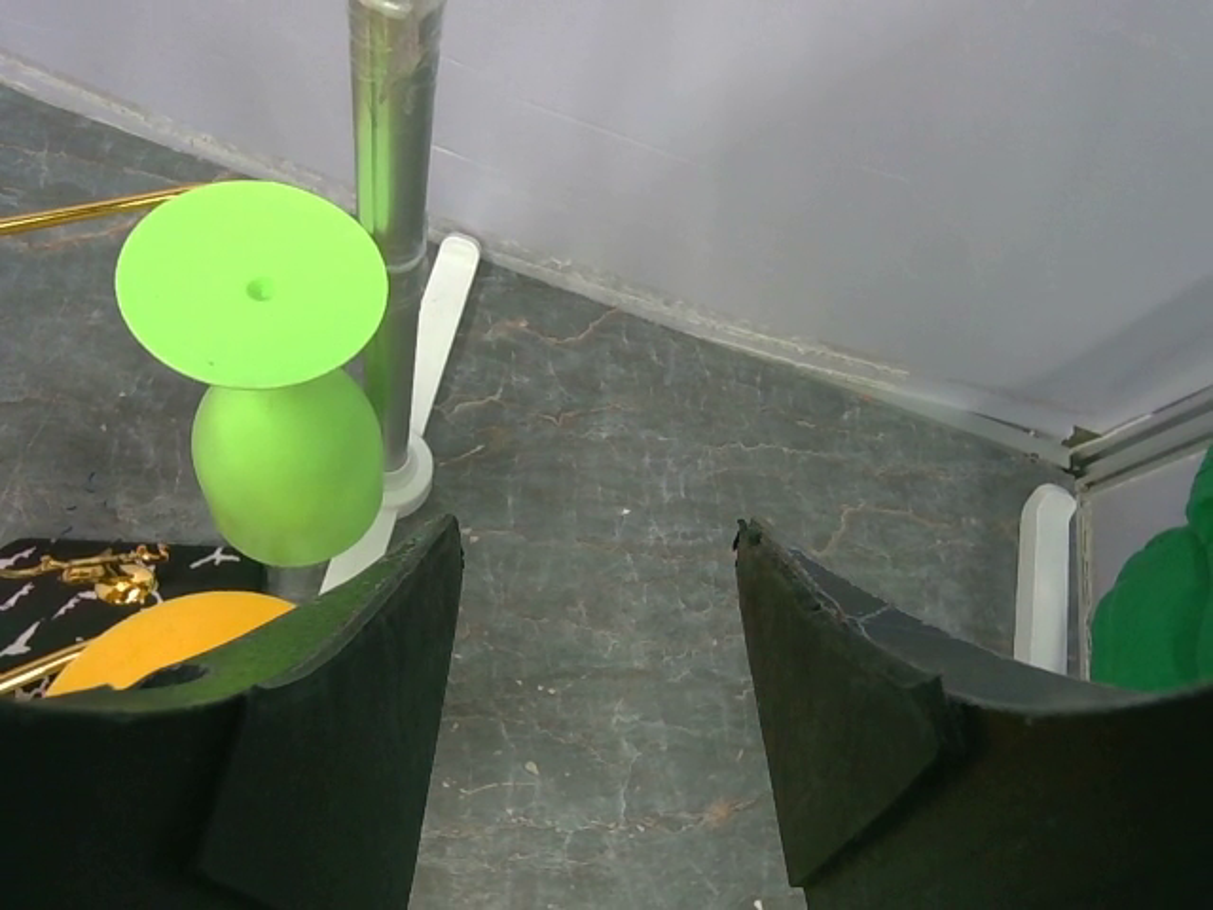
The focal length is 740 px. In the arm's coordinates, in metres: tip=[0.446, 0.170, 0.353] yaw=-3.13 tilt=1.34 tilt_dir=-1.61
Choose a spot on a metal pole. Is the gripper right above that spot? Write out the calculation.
Metal pole: pixel (393, 33)
Spot straight below the gripper: (470, 718)
Offset right in the image ≈ -0.054 m
Offset up in the image ≈ 0.113 m
Image right, in the arm's axes = (cos(yaw), sin(yaw)) = (cos(-3.13), sin(-3.13)) = (-1.000, -0.012)
Image up, in the arm's axes = (-sin(yaw), cos(yaw)) = (0.012, -1.000)
Move = offset right · image right + offset up · image up = -0.054 · (-1.000, -0.012) + 0.113 · (0.012, -1.000) = (0.055, -0.112) m
Goal = tip + move = (0.446, 0.170) + (0.055, -0.112) = (0.501, 0.058) m
Distance to move = √(0.055² + (-0.112)²) = 0.125 m
Lined up (within 0.02 m)? 0.125 ≥ 0.02, so no
